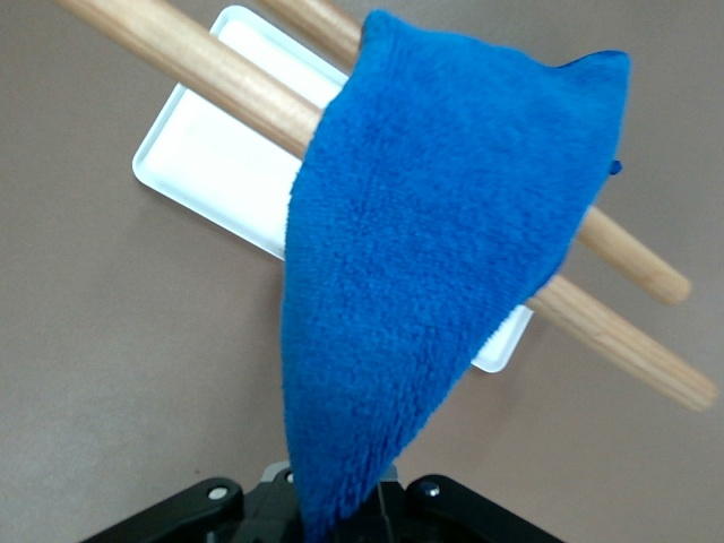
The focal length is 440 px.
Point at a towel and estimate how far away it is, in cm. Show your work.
Position in the image: (458, 158)
Endpoints: (289, 217), (506, 316)
Apparent span = √((506 − 289)² + (316 − 217)²) = 239 px
Real span ≈ 6.0 cm
Depth = focal length × real span / apparent span = 440 × 6.0 / 239 = 11.0 cm
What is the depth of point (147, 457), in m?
0.235
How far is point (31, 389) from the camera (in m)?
0.220
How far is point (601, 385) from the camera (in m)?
0.300
